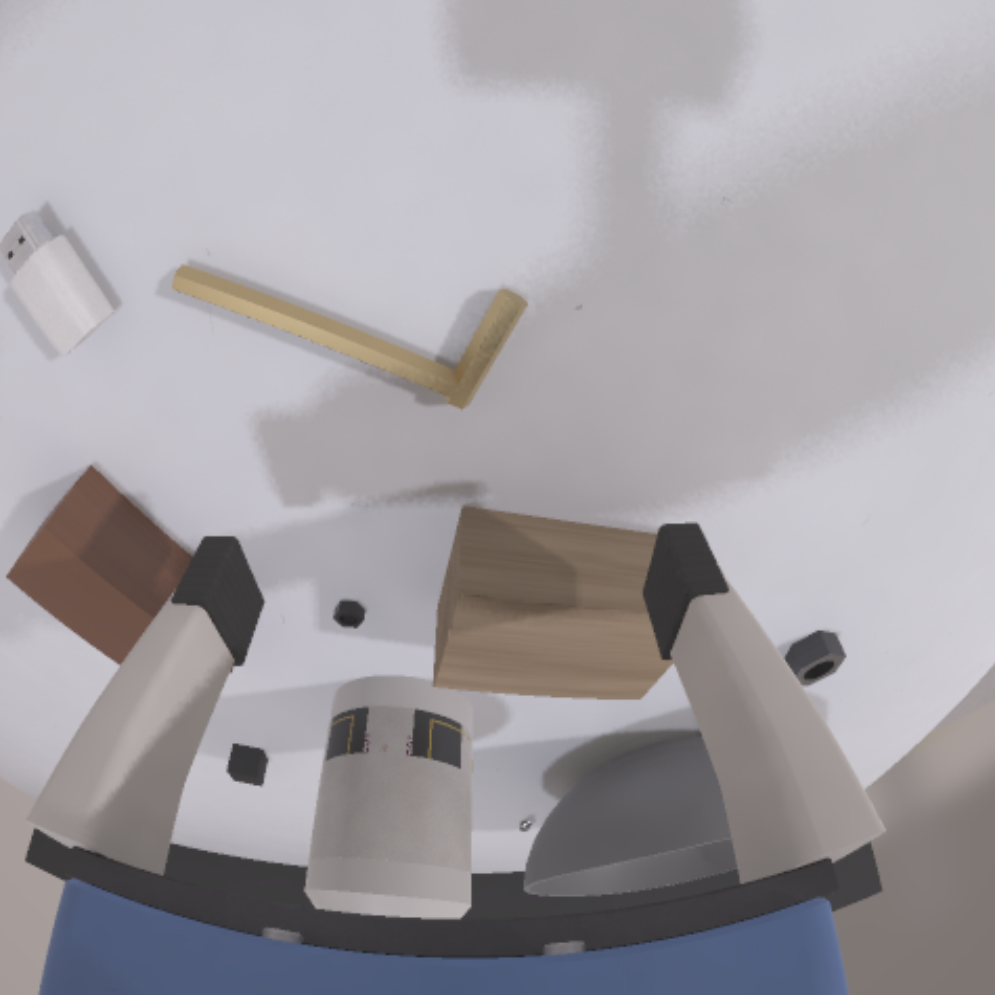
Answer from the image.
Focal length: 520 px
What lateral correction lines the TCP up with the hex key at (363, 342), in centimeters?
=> Left: 1.8 cm.
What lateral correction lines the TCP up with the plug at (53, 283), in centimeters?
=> Left: 9.2 cm.
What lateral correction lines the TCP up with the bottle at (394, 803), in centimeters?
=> Left: 2.2 cm.
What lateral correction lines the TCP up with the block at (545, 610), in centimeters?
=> Right: 2.4 cm.
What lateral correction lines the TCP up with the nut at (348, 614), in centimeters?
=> Left: 3.8 cm.
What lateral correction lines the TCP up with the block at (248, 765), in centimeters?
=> Left: 12.9 cm.
